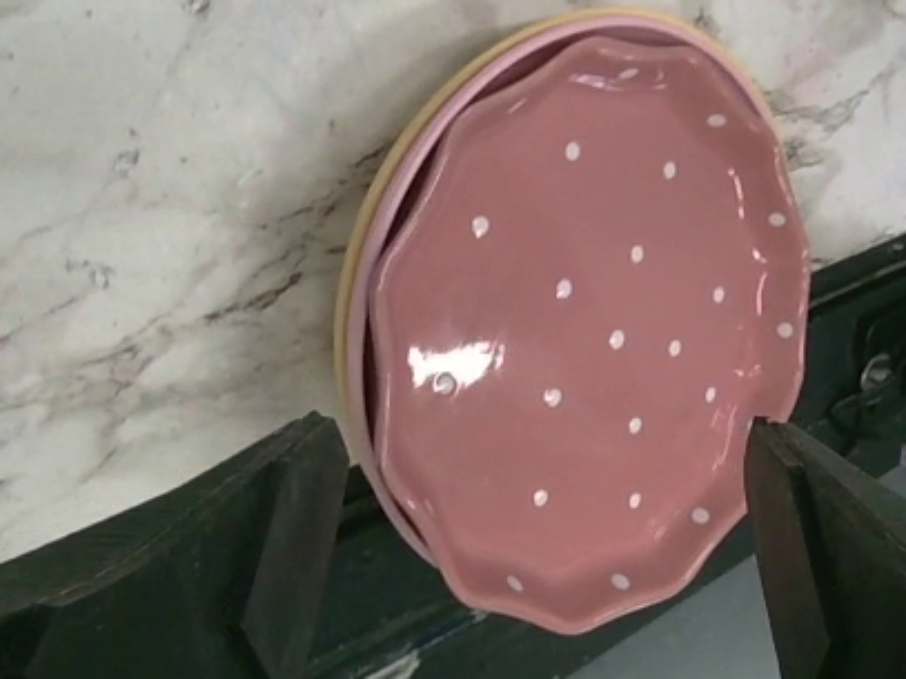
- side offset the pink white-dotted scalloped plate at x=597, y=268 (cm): right by 1.2
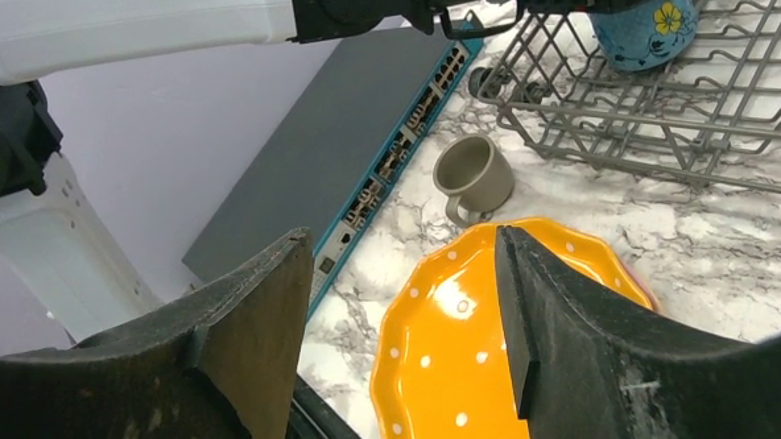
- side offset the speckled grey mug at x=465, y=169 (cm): right by 4.5
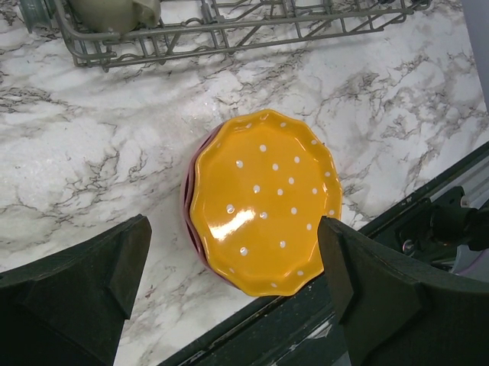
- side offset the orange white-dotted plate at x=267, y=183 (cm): right by 2.9
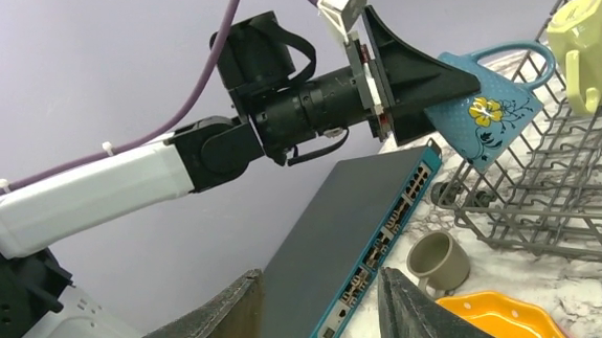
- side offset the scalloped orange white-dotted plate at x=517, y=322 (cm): right by 16.6
